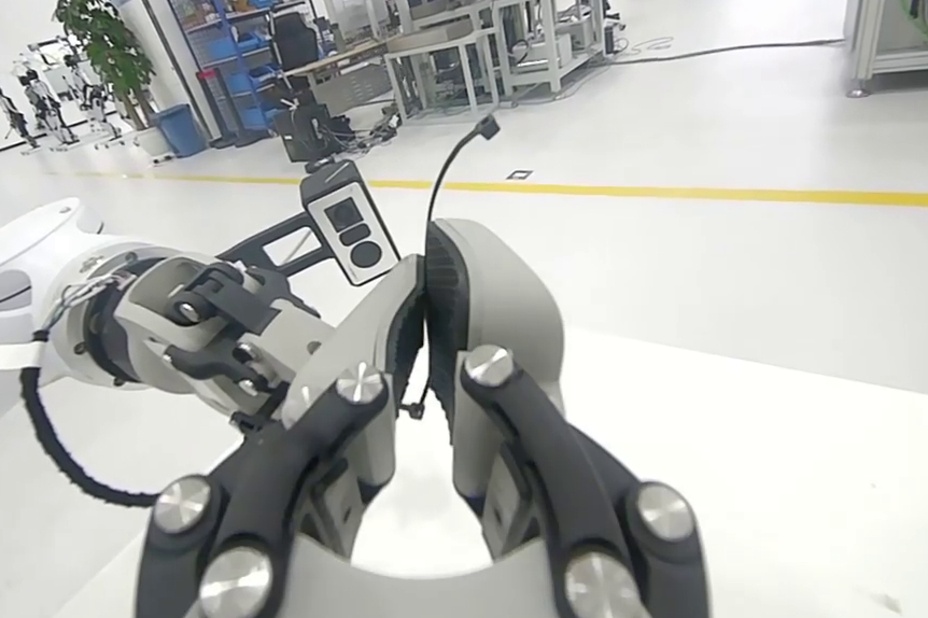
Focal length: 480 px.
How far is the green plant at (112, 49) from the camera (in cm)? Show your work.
Real size ≈ 51.0 cm
Edges: (92, 65), (132, 34)
Apparent size = √((132 − 92)² + (65 − 34)²) = 51 px
Depth = focal length × real size ÷ apparent size = 480 × 51.0 ÷ 51 = 480.0 cm
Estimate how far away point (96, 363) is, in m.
0.22
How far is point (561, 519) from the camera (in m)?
0.06
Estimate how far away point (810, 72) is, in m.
2.88
